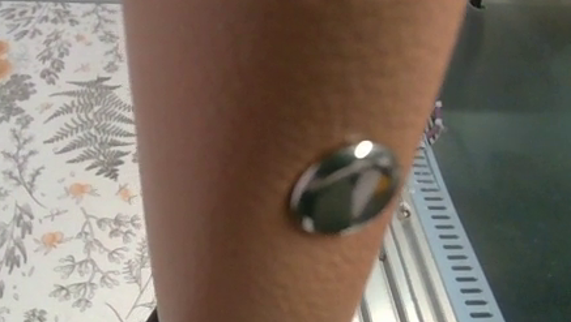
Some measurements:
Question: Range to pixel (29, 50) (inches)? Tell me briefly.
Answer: Somewhere near 25.0 in.

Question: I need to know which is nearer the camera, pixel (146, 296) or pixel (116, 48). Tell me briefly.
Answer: Pixel (146, 296) is closer.

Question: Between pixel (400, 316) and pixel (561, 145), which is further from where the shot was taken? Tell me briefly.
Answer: Pixel (561, 145) is further away.

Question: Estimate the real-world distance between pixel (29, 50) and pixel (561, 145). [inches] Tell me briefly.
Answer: I'd say 24.1 in.

